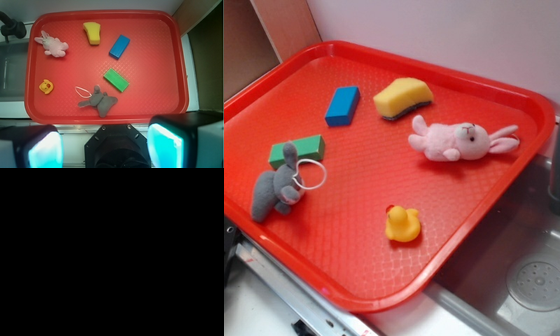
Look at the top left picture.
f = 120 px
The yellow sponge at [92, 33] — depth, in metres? 0.285 m
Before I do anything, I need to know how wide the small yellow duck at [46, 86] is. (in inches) 1.3 in
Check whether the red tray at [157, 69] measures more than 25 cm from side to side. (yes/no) Yes
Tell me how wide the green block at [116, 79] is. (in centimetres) 3.0 cm
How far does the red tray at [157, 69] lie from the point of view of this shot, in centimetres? 29.7 cm
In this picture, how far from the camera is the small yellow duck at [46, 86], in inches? 11.1 in
